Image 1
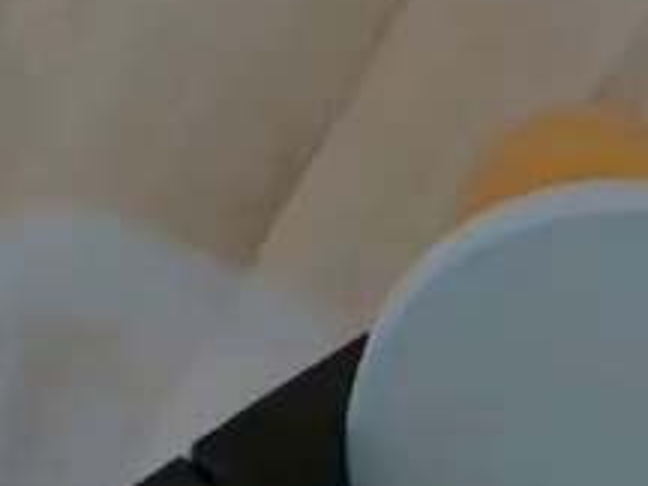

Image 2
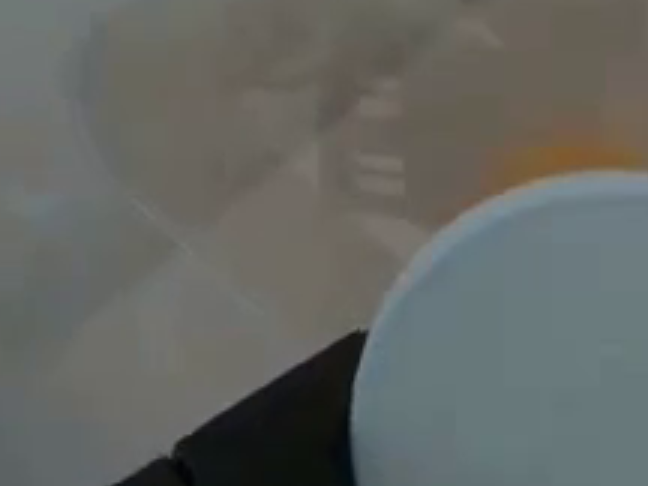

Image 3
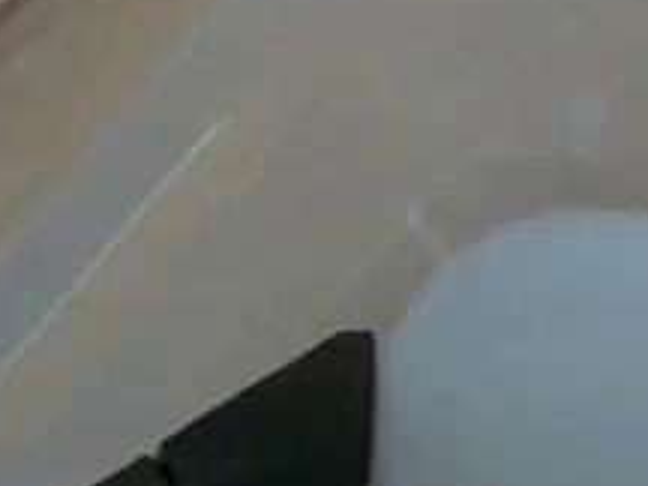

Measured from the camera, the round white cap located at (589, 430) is 3.6 inches away.
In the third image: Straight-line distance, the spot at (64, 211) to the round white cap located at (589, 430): 5.5 inches.
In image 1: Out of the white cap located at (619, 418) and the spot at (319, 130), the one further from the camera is the spot at (319, 130).
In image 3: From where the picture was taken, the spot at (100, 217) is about 8.0 inches away.
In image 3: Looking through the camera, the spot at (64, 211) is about 8.1 inches away.
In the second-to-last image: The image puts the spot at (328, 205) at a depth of 7.0 inches.
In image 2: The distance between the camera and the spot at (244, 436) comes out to 3.2 inches.
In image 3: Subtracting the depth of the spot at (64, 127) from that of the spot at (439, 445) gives -4.5 inches.
